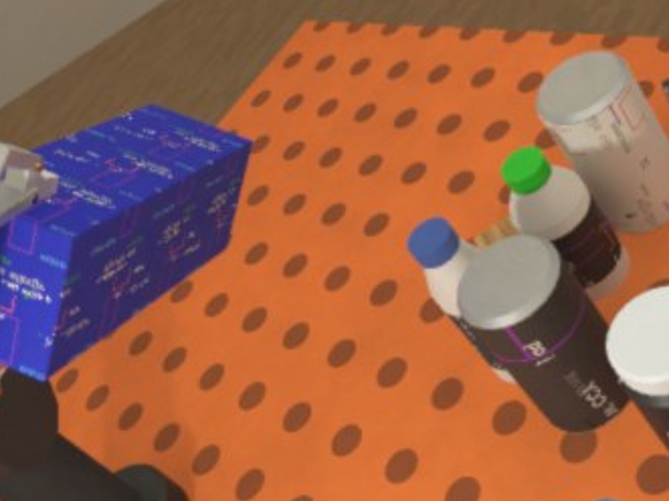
**Would the spot at pixel (478, 285) be farther from the viewpoint than the spot at pixel (91, 487)? True or false?**
False

**Between the bottle at (564, 221) and the spot at pixel (587, 243), how far is it? Don't use digits.**
Three centimetres

**How far is the spot at pixel (168, 283) located from the spot at pixel (478, 285)? Don't use digits.**
Seventeen centimetres

**Find which of the spot at pixel (168, 283) and the spot at pixel (484, 352) lies farther from the camera.**
The spot at pixel (484, 352)

